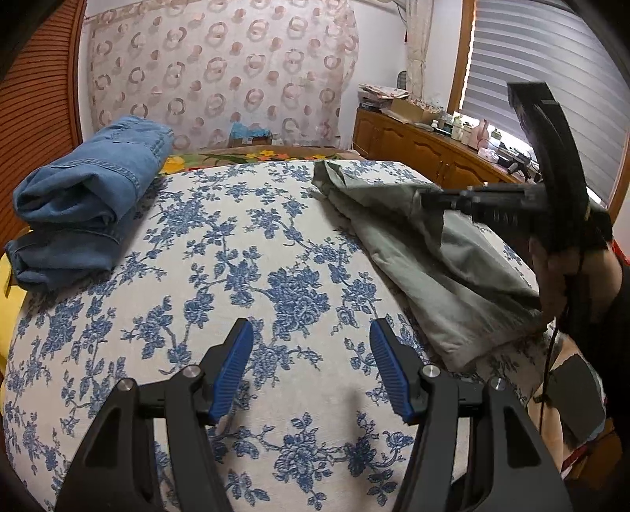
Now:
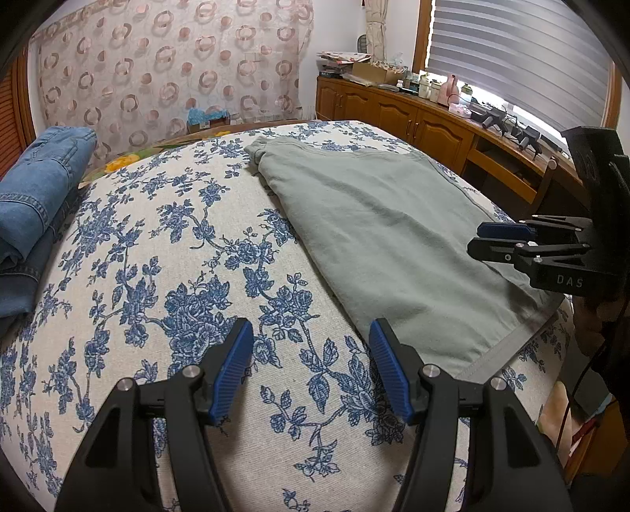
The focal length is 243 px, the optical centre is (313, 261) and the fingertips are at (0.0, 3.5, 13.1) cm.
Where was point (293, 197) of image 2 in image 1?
[364, 220]
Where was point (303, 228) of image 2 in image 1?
[370, 242]
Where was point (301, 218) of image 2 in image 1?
[368, 236]
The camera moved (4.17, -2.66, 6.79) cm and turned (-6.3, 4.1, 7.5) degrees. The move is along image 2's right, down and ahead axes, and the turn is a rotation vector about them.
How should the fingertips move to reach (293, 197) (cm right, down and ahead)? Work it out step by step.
Same point in image 1: (364, 220)
Lens distortion: small
Without the rotation = (364, 220) rotated by (6.3, -4.1, -7.5) degrees = (340, 187)
Shift in x = 340 - 293 = 47 px
Pixels from centre = 340 - 313 = 27 px
Depth = (focal length * move right - pixels from centre * move ahead) / shift = (243 * 4.17 - 27 * 6.79) / 47 = (1013.31 - 183.33) / 47 = 829.98 / 47 = 17.7 cm
Right of the camera ~ -1.4 cm
Down from the camera ~ -4.8 cm
From the fingertips = (right, down, depth) - fingertips = (-1.4, -4.8, 17.7) - (0.0, 3.5, 13.1) = (-1.4, -8.3, 4.6) cm
Between the fingers? no
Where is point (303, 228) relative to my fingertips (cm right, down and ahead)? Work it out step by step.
Same point in image 1: (370, 242)
Lens distortion: small
Without the rotation = (370, 242) rotated by (6.3, -4.1, -7.5) degrees = (348, 209)
Shift in x = 348 - 303 = 45 px
Pixels from centre = 348 - 313 = 35 px
Depth = (focal length * move right - pixels from centre * move ahead) / shift = (243 * 4.17 - 35 * 6.79) / 45 = (1013.31 - 237.65) / 45 = 775.66 / 45 = 17.2 cm
Right of the camera = (x - centre x) * depth / focal length = (303 - 313) * 17.2 / 243 = -0.7 cm
Down from the camera = (y - centre y) * depth / focal length = (228 - 261) * 17.2 / 243 = -2.3 cm
From the fingertips = (right, down, depth) - fingertips = (-0.7, -2.3, 17.2) - (0.0, 3.5, 13.1) = (-0.7, -5.8, 4.1) cm
Between the fingers? no
